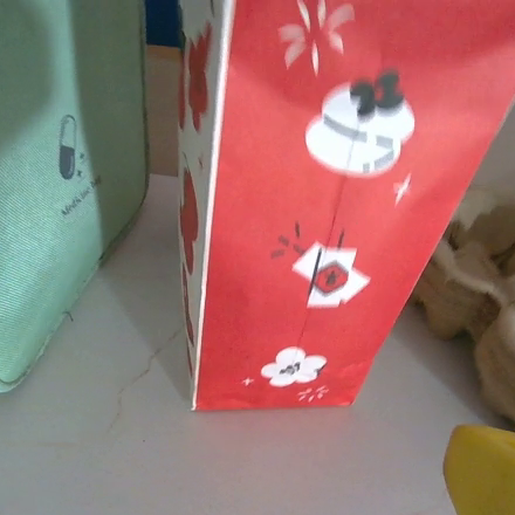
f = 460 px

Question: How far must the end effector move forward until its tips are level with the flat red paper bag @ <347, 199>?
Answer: Moving straight along its axis, the tool tip reaches the level of the flat red paper bag @ <347, 199> after 11.8 cm.

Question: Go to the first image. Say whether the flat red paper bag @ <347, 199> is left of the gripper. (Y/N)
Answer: N

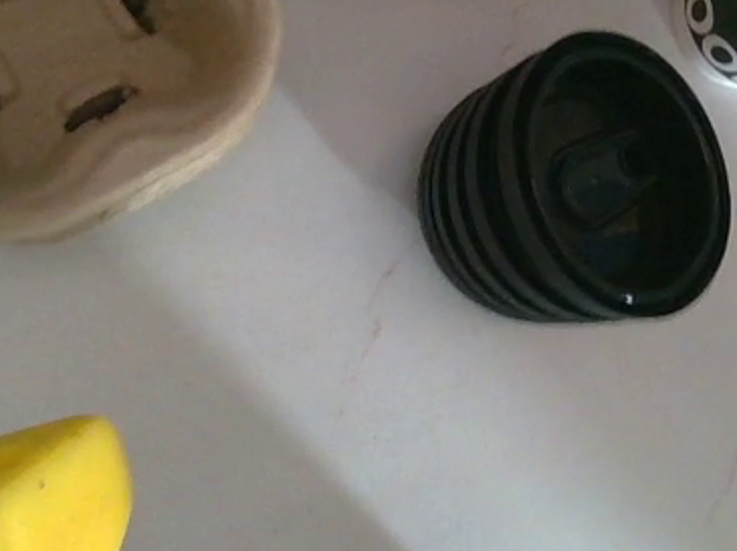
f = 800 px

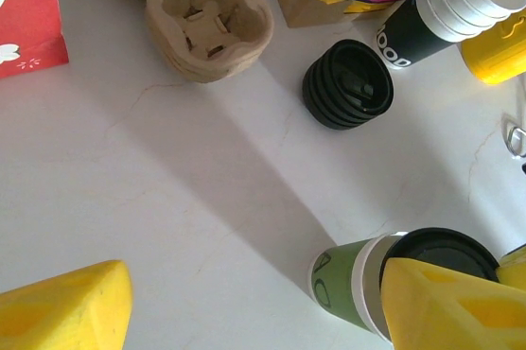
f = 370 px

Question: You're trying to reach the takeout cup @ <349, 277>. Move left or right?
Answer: To grasp the takeout cup @ <349, 277>, the jaws have to slide right.

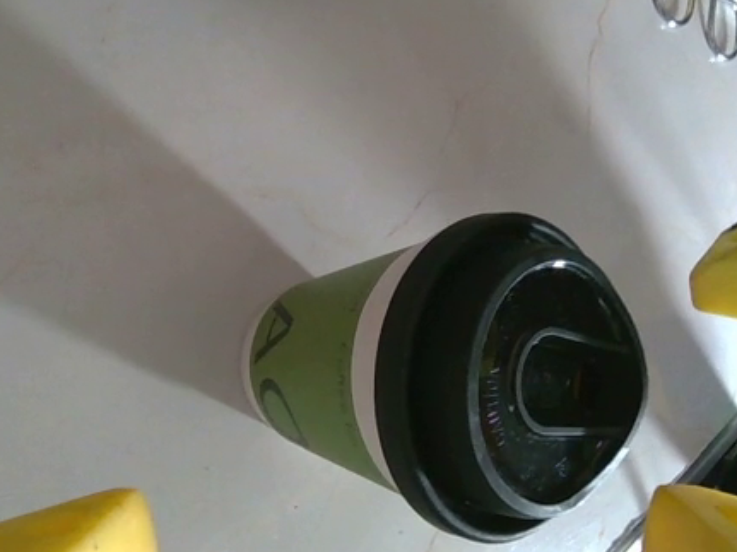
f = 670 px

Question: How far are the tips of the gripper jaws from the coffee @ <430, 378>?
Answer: The coffee @ <430, 378> sits 6.8 cm from the gripper's fingertips.

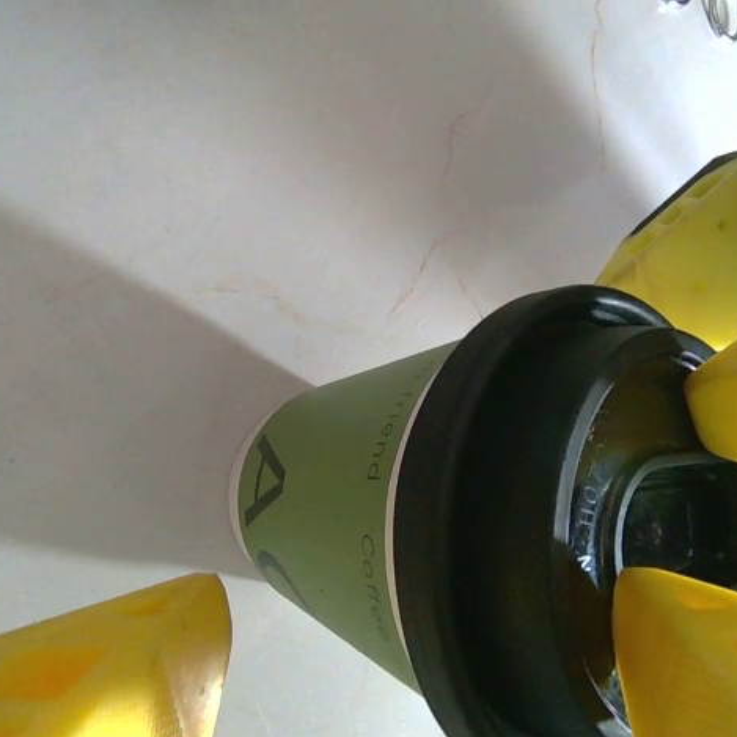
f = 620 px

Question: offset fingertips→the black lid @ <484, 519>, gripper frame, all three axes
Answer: I can touch the black lid @ <484, 519> with my fingertips by moving 1.0 cm to the right, 1.6 cm up and 0.1 cm forward.

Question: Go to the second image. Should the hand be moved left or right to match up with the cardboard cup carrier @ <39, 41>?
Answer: Measured against the claw, the cardboard cup carrier @ <39, 41> lies left.

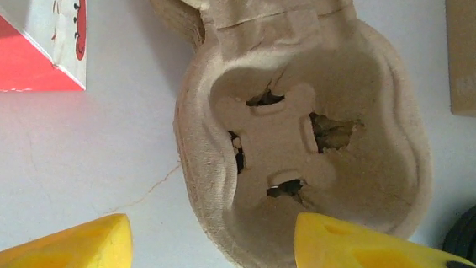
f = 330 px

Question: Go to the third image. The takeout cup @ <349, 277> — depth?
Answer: The takeout cup @ <349, 277> is at a depth of 29.5 cm.

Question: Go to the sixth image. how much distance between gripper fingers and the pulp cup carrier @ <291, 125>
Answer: The gap between the jaw tips and the pulp cup carrier @ <291, 125> is about 10.4 cm.

